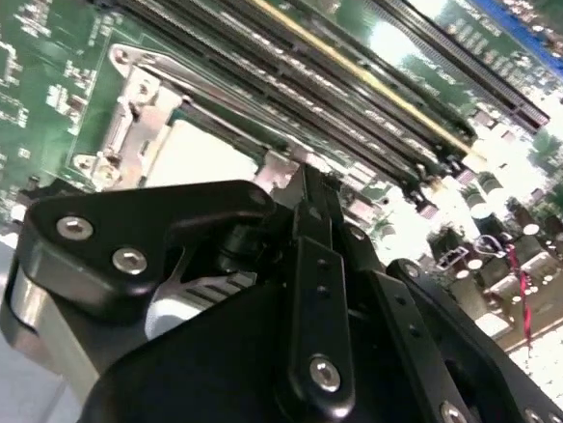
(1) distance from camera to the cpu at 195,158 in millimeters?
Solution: 161 millimeters
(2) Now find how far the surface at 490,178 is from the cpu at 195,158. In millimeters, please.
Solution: 128 millimeters
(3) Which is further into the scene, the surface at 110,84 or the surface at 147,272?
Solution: the surface at 110,84
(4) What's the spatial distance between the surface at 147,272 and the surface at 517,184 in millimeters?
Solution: 162 millimeters
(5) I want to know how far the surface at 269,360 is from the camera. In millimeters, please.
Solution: 70 millimeters
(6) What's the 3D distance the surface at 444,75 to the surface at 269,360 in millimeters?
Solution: 123 millimeters
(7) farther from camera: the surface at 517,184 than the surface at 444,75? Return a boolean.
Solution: true
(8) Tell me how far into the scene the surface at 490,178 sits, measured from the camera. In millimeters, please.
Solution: 165 millimeters
